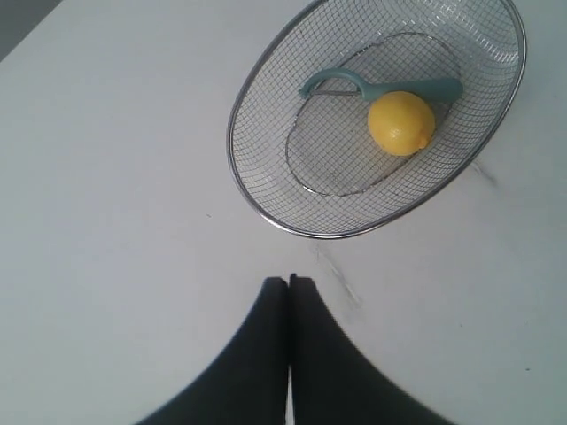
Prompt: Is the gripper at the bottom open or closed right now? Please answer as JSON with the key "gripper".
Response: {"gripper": "closed"}

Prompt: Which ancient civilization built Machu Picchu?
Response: Machu Picchu was built by the Inca.

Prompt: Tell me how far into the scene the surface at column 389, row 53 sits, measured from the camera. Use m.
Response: From the viewpoint of this photo, the surface at column 389, row 53 is 0.471 m away.

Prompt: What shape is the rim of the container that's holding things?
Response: Its rim is rounded.

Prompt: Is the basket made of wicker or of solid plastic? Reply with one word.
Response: Mesh

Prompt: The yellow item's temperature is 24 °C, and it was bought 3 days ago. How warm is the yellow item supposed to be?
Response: The yellow item is at 24 °C.

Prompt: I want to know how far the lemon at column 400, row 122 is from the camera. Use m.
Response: Seen from the camera, the lemon at column 400, row 122 lies at a depth of 0.399 m.

